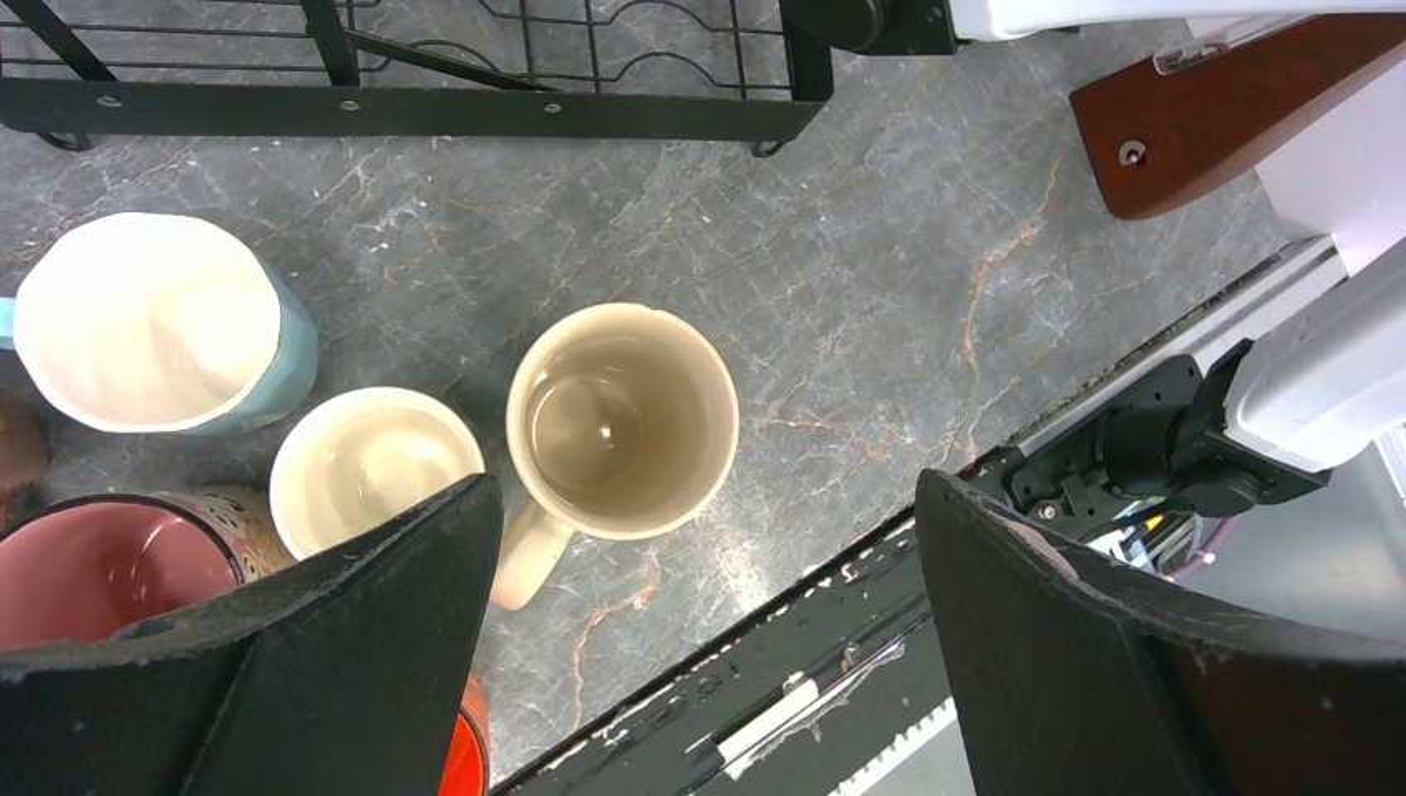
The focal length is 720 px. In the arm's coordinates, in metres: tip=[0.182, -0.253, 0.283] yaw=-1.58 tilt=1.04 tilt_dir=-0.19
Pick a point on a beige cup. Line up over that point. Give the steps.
Beige cup: at (378, 448)
Spot straight below the gripper: (572, 493)
Error right in the image: about -0.100 m
Error up in the image: about 0.023 m
Image right, in the arm's axes = (cos(yaw), sin(yaw)) = (cos(-1.58), sin(-1.58)) = (-0.009, -1.000)
Image up, in the arm's axes = (-sin(yaw), cos(yaw)) = (1.000, -0.009)
Move = error right * image right + error up * image up = -0.100 * (-0.009, -1.000) + 0.023 * (1.000, -0.009) = (0.024, 0.100) m
Goal = tip + move = (0.182, -0.253) + (0.024, 0.100) = (0.206, -0.153) m
Distance to move = sqrt(0.024^2 + 0.100^2) = 0.103 m
Lined up to begin with (within 0.02 m)? 0.103 >= 0.02, so no
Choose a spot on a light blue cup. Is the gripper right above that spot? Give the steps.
Light blue cup: at (158, 330)
Spot straight below the gripper: (572, 493)
Error right in the image: about -0.195 m
Error up in the image: about 0.075 m
Image right, in the arm's axes = (cos(yaw), sin(yaw)) = (cos(-1.58), sin(-1.58)) = (-0.009, -1.000)
Image up, in the arm's axes = (-sin(yaw), cos(yaw)) = (1.000, -0.009)
Move = error right * image right + error up * image up = -0.195 * (-0.009, -1.000) + 0.075 * (1.000, -0.009) = (0.077, 0.194) m
Goal = tip + move = (0.182, -0.253) + (0.077, 0.194) = (0.259, -0.059) m
Distance to move = sqrt(0.077^2 + 0.194^2) = 0.209 m
Lined up (within 0.02 m)? 0.209 >= 0.02, so no
